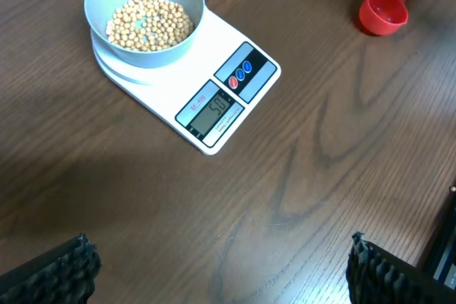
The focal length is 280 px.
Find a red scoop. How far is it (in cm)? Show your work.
Location: (382, 15)
Edges: (358, 17), (408, 17)
Apparent size = 408 - 358 = 50 px
Physical size ≈ 6.8 cm
Depth = focal length · physical size / apparent size = 280 · 6.8 / 50 = 38.1 cm
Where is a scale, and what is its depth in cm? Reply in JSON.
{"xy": [223, 95], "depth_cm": 34.0}
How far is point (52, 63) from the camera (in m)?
0.345
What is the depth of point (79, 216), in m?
0.300
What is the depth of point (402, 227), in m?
0.342
